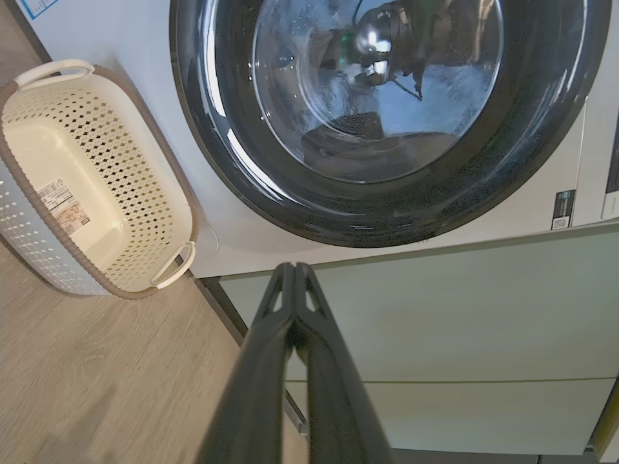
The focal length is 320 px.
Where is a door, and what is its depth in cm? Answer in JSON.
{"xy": [399, 223], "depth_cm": 46.5}
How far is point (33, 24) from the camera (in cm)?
45.6
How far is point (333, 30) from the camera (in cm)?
39.2
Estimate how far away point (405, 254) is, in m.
0.542
